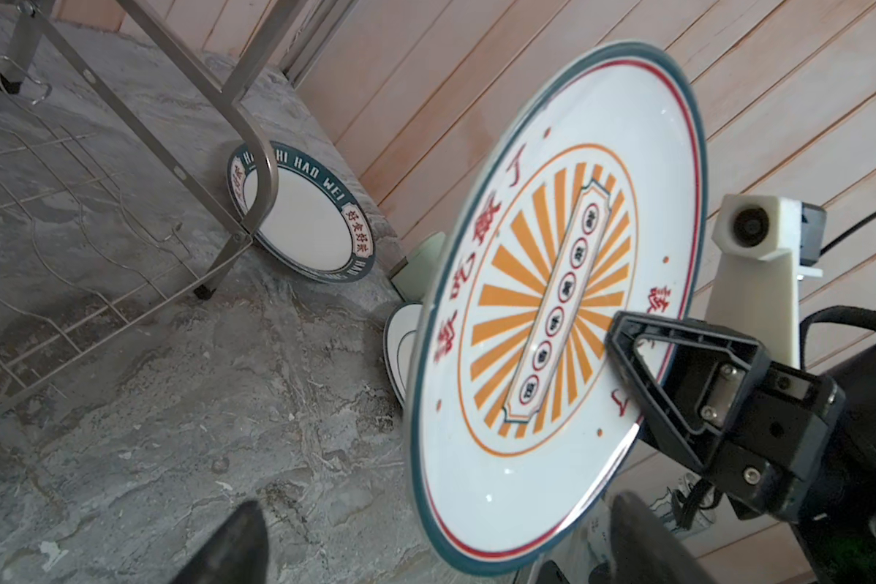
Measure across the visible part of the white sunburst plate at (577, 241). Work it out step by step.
Physical span ~ 17.0 cm
Edges: (452, 564), (655, 48)
Apparent span = sqrt((655 - 452)**2 + (564 - 48)**2) = 554 px
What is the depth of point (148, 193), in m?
0.461
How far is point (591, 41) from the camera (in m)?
0.673
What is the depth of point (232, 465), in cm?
36.7
